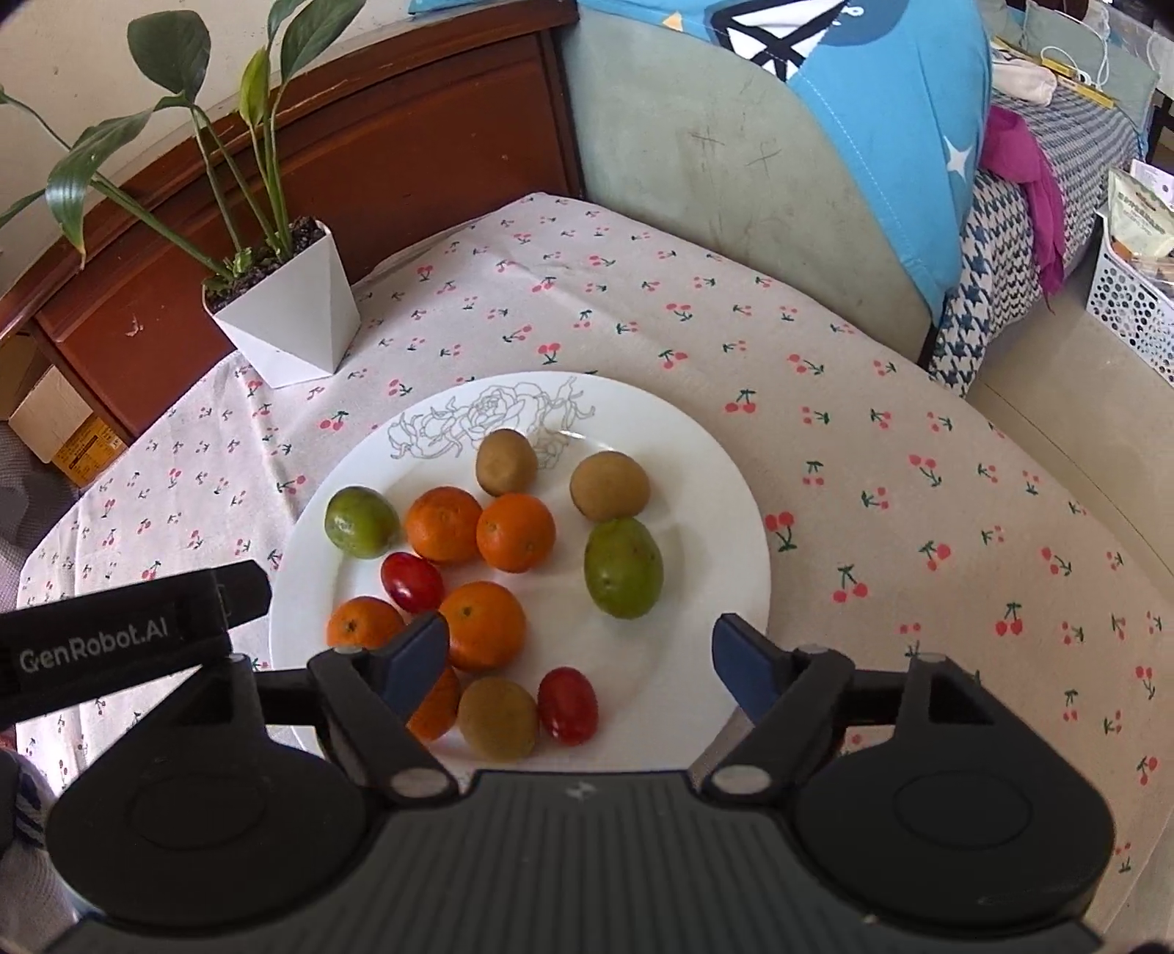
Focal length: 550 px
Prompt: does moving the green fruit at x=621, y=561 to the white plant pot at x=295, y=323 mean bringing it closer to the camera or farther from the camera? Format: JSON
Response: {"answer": "farther"}

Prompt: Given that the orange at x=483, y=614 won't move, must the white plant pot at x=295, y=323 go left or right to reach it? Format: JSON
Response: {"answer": "right"}

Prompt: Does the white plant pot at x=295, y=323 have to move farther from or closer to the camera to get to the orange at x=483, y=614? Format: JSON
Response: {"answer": "closer"}

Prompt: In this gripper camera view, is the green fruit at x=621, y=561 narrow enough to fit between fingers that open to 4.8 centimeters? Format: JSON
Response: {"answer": true}

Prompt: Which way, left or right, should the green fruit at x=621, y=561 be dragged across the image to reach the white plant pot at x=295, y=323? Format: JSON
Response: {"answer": "left"}

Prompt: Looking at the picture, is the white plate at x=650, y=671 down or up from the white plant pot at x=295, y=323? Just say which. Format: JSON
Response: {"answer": "down"}

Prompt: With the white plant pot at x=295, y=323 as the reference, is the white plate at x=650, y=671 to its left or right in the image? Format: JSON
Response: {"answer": "right"}

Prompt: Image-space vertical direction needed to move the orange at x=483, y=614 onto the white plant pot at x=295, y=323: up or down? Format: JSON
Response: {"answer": "up"}

